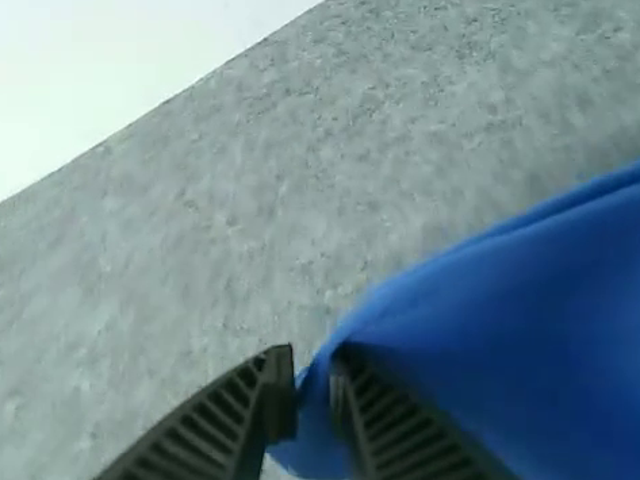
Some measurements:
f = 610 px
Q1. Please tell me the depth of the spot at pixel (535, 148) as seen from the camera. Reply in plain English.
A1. It's 26.4 cm away.

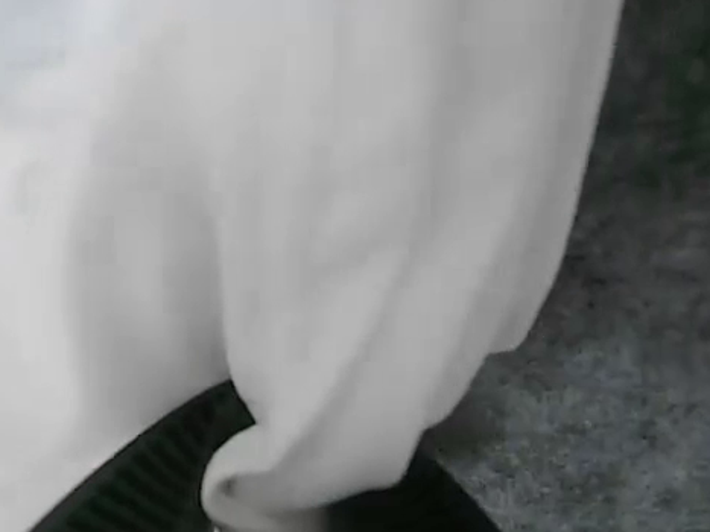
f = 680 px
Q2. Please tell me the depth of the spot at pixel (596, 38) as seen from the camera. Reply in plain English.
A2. It's 9.9 cm away.

